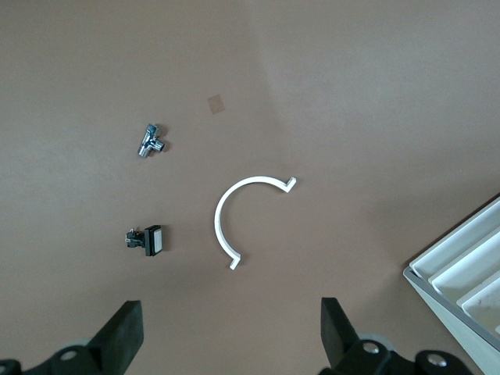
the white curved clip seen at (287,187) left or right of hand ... right
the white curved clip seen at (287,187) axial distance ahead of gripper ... 15 in
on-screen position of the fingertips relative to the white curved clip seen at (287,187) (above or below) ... below
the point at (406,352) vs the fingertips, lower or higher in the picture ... lower
